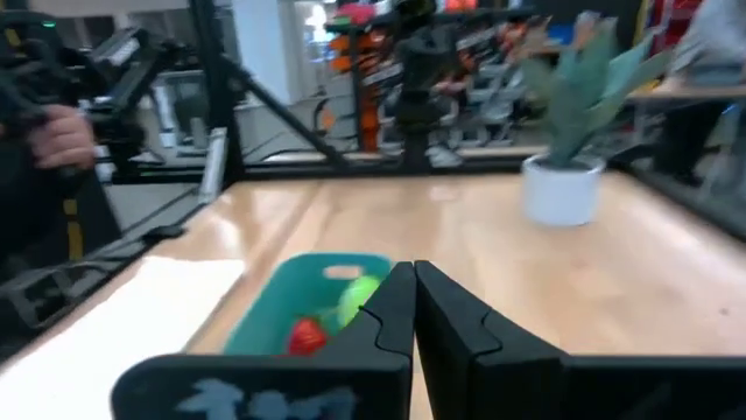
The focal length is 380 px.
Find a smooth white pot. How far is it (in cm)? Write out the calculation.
Location: (561, 191)
Endpoints: (559, 226), (563, 170)
Apparent span = √((563 - 559)² + (226 - 170)²) = 56 px
Physical span ≈ 7.7 cm
Depth = focal length × physical span / apparent span = 380 × 7.7 / 56 = 52.2 cm
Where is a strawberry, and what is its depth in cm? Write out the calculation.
Location: (307, 333)
Endpoints: (290, 336), (326, 336)
Apparent span = 326 - 290 = 36 px
Physical span ≈ 2.9 cm
Depth = focal length × physical span / apparent span = 380 × 2.9 / 36 = 30.6 cm
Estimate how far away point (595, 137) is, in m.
0.486
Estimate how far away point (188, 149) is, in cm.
341.8
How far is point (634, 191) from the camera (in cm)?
59.8
